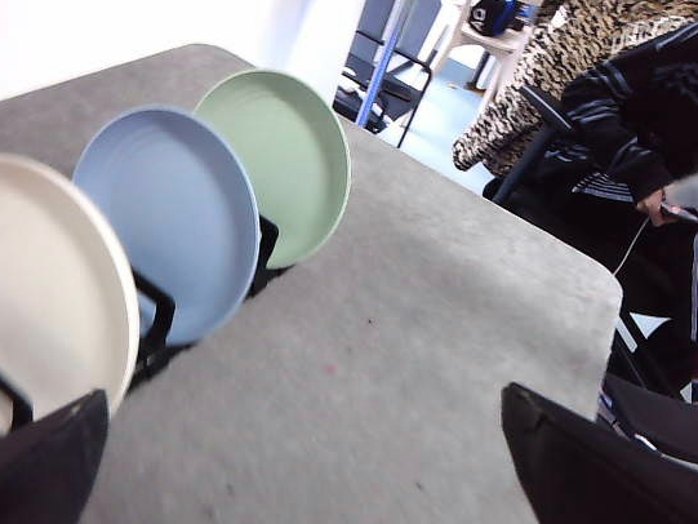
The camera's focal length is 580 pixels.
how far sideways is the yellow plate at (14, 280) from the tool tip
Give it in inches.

left 9

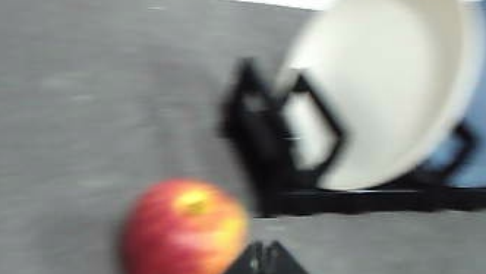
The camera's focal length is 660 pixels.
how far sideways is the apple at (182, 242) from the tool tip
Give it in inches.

left 2

